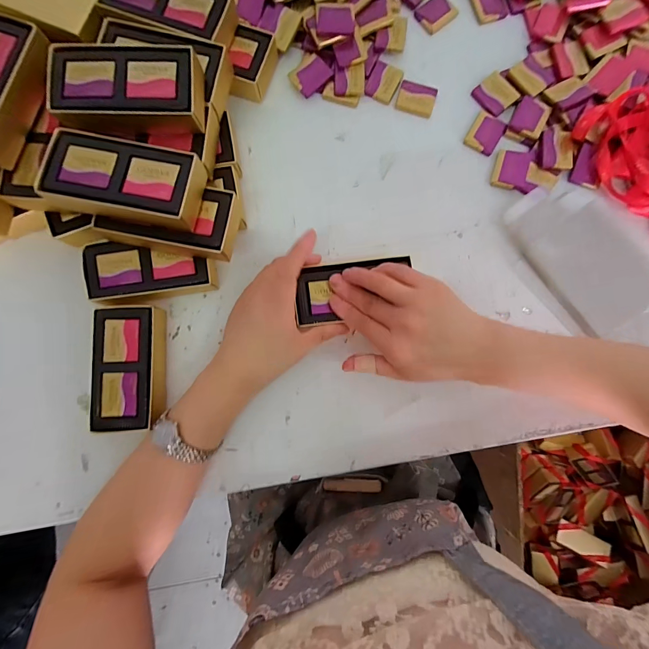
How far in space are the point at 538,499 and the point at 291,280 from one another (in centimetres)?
91.3

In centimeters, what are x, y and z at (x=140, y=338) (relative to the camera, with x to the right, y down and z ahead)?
(-16.8, 1.2, 31.3)

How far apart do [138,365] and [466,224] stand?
13.87 inches

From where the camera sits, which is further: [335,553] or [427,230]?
[427,230]

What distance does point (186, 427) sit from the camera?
0.955 feet

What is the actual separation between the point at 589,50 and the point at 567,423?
39.0 centimetres

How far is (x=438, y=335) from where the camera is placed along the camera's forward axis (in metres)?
0.271

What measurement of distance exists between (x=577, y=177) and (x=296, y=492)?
550 mm

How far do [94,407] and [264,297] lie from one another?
0.616 ft

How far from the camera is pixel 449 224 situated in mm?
358

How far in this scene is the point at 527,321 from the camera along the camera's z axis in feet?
1.136

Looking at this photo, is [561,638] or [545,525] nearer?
[561,638]

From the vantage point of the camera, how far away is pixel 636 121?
358 mm

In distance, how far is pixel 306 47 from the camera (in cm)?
37.0

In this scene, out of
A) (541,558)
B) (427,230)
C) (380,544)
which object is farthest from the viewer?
(541,558)

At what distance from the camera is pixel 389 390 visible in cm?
34.1

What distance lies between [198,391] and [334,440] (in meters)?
0.139

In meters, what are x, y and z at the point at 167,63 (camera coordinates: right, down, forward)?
(-0.127, -0.211, 0.275)

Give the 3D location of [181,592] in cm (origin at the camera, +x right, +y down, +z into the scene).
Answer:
(-44.4, 83.4, 106.4)

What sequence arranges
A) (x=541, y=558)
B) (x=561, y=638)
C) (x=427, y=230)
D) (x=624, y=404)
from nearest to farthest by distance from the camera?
(x=561, y=638) < (x=624, y=404) < (x=427, y=230) < (x=541, y=558)

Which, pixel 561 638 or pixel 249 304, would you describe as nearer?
pixel 561 638

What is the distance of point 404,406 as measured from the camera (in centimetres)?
34.2

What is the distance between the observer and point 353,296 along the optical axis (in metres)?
0.308
